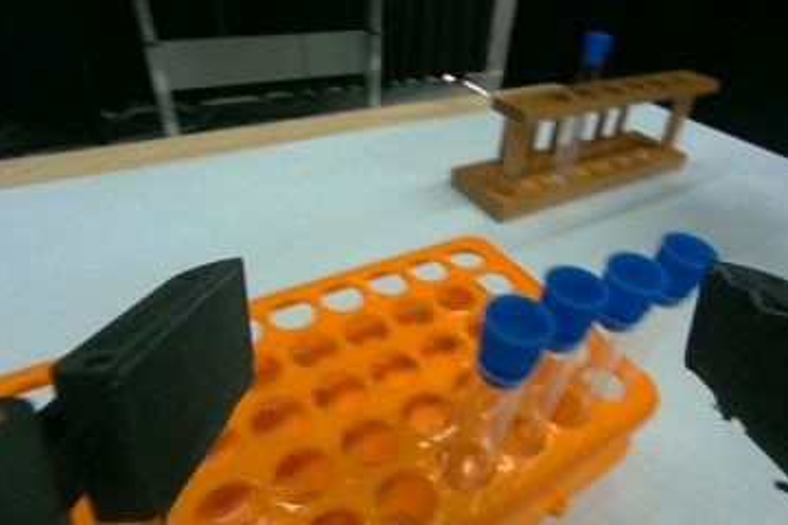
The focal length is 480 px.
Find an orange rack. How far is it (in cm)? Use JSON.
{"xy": [322, 458], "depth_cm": 14.9}
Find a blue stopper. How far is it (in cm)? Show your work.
Location: (635, 276)
Edge pixels: (628, 328), (641, 255)
Size in pixels = sqrt((641 - 628)**2 + (328 - 255)**2) = 74 px
Physical size ~ 2.1 cm
Distance = focal length * physical size / size in pixels = 480 * 2.1 / 74 = 13.6 cm
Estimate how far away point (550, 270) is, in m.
0.12
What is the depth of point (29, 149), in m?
1.61
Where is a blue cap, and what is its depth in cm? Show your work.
Location: (576, 296)
Edge pixels: (575, 267), (575, 346)
Size in pixels = 346 - 267 = 79 px
Physical size ~ 2.0 cm
Distance = focal length * physical size / size in pixels = 480 * 2.0 / 79 = 12.2 cm
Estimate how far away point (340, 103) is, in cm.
222.3
